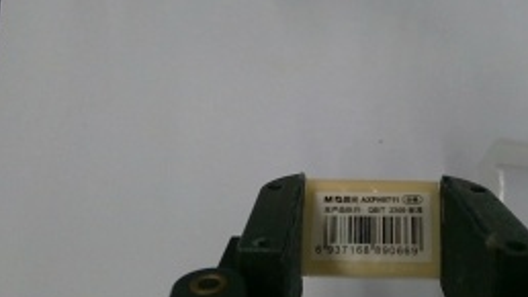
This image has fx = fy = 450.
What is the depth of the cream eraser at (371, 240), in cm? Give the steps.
True size ≈ 1.9 cm
Edge pixels: (371, 181), (371, 275)
Size in the image = 275 − 181 = 94 px
Distance = focal length × true size ÷ size in the image = 450 × 1.9 ÷ 94 = 9.1 cm
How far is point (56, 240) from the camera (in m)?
0.167
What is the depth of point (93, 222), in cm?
16.9
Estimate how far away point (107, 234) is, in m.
0.167
